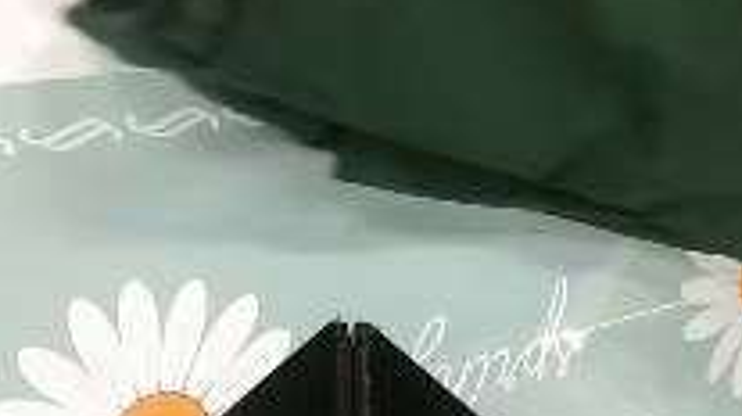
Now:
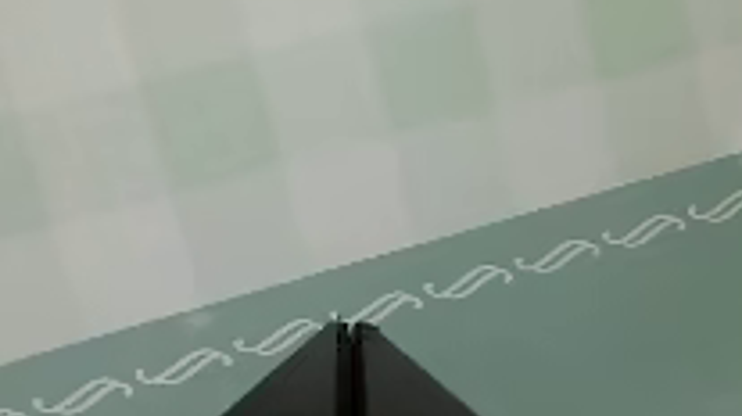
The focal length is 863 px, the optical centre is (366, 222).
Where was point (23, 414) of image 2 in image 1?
out of view
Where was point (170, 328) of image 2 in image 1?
[60, 91]
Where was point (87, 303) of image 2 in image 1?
out of view
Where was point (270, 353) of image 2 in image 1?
[159, 135]
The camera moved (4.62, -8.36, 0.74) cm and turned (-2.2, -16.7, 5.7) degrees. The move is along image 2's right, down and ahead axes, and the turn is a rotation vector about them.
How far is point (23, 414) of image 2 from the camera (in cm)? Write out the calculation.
Same point in image 1: out of view, so can't triangulate
Depth by eye ~ 28.4 cm
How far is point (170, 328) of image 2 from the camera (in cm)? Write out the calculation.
Same point in image 1: (60, 91)
Lens distortion: small
Corrected for the turn = (60, 91) rotated by (2.2, 16.7, -5.7) degrees = (310, 83)
Parallax in y = 83 - 328 = -245 px
Pixels from centre = 83 - 222 = -139 px
Depth = (focal length * move down - pixels from centre * move ahead) / parallax = (863 * (-8.36) - (-139) * 0.74) / (-245) = (-7214.68 - (-102.86)) / (-245) = -7111.82 / (-245) = 29.0 cm
